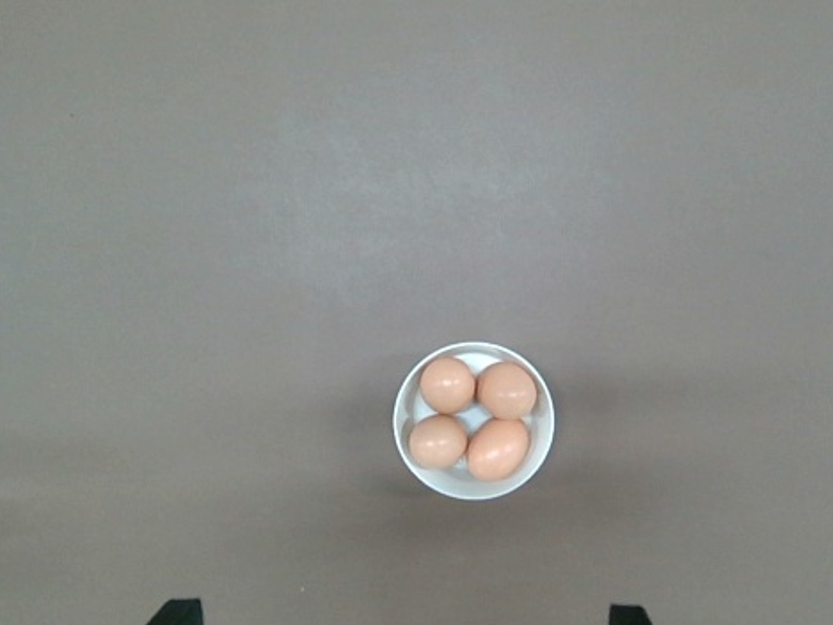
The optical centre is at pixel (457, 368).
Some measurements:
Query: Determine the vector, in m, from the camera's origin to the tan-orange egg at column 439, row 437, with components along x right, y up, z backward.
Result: (-0.013, -0.051, -0.510)
